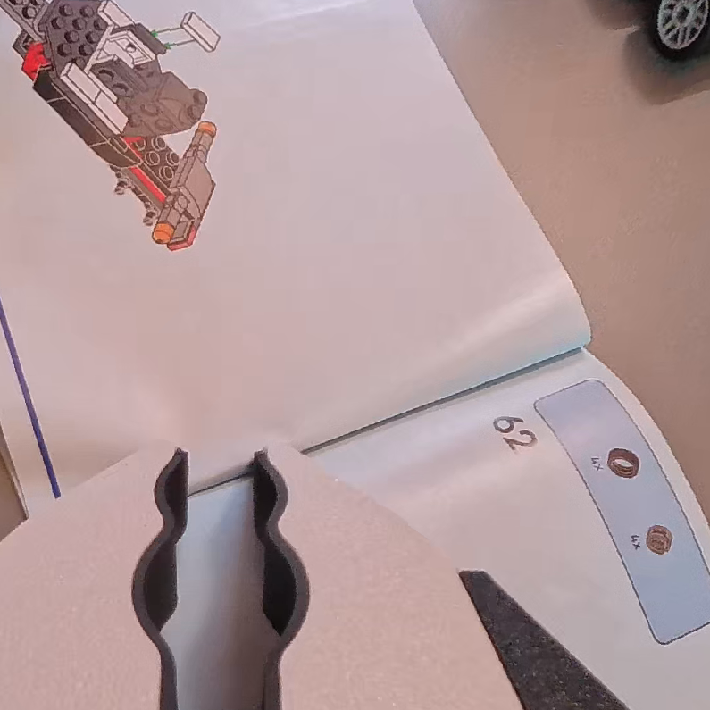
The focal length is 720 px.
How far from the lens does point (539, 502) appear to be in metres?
0.157

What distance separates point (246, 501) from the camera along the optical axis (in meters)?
0.142

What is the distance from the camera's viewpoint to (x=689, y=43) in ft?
0.696

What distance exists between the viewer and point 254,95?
18.7 cm

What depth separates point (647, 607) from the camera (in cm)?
15.2

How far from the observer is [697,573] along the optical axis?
158mm

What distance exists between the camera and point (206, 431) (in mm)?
146
